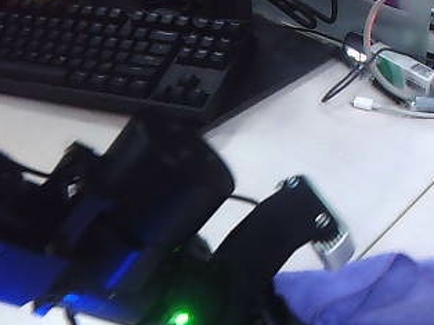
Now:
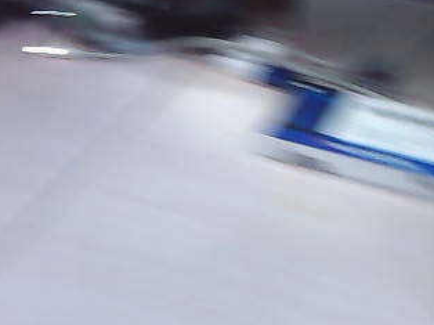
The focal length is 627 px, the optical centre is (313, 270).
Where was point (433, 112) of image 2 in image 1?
out of view
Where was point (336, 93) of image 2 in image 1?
out of view
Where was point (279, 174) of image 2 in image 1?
out of view
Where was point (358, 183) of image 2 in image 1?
out of view
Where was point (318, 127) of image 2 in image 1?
out of view
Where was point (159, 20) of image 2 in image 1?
out of view
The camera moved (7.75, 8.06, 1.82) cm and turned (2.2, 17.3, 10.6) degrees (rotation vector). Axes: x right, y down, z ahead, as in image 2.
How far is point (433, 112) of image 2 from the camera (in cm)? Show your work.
In image 1: out of view, so can't triangulate
Estimated depth: about 57.1 cm
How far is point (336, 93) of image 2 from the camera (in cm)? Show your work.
In image 1: out of view, so can't triangulate
Estimated depth: about 58.4 cm
